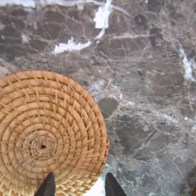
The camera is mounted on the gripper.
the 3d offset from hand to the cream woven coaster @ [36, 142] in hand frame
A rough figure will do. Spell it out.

Left: three centimetres; up: three centimetres; forward: one centimetre.

